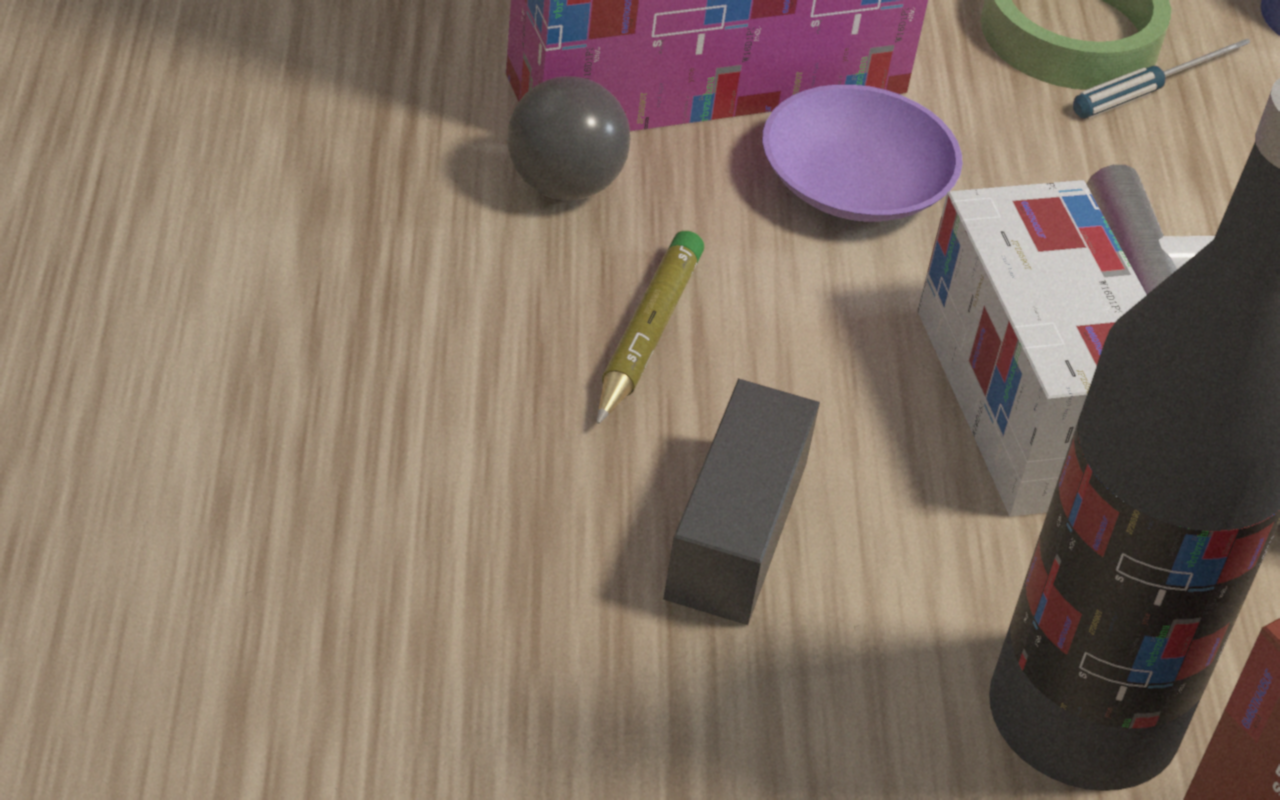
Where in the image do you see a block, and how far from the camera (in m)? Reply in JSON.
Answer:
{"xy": [741, 501], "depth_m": 0.920}

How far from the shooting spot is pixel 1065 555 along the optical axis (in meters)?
0.826

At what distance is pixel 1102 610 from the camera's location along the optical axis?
0.822 metres

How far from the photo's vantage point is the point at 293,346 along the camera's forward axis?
1011 millimetres

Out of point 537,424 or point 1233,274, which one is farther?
point 537,424

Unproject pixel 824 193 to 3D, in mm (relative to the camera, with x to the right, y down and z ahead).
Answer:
(87, -97, 1110)

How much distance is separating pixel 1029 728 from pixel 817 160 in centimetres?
34.6

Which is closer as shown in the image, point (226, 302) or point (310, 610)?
point (310, 610)

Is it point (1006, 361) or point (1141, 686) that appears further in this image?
point (1006, 361)

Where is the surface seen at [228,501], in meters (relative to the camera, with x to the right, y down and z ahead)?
(-0.166, 0.041, 0.946)

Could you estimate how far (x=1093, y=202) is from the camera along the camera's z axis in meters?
1.017

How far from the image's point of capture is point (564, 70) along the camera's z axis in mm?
1092

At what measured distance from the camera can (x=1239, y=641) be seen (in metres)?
0.947

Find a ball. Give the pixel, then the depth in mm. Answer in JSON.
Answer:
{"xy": [568, 138], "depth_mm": 1053}

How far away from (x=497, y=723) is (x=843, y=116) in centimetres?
39.6

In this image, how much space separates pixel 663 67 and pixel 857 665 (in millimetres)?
332

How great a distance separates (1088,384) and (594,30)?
295 millimetres

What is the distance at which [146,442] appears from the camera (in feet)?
3.163

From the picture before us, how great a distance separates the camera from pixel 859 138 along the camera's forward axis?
1.140 m
